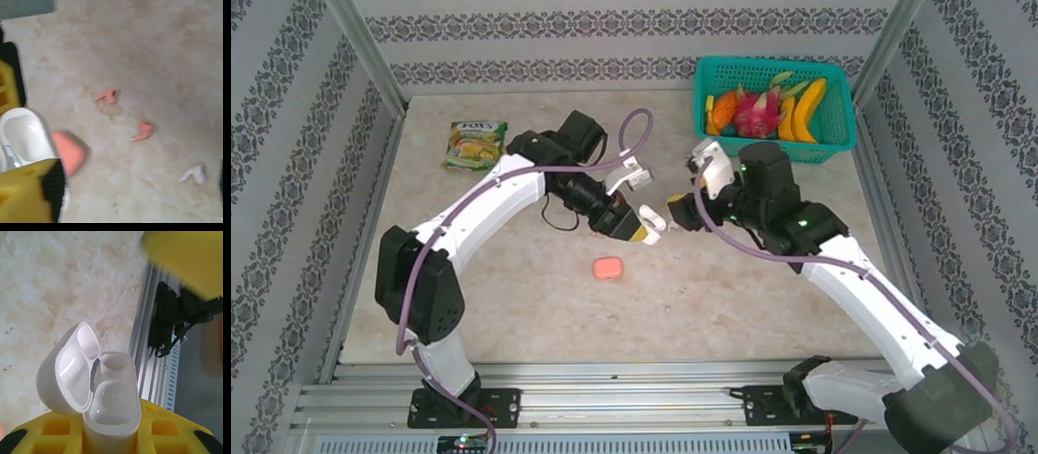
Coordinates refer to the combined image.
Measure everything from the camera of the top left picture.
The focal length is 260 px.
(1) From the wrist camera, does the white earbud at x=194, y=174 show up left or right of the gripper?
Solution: Right.
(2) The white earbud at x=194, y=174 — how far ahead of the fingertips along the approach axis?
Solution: About 16.5 cm.
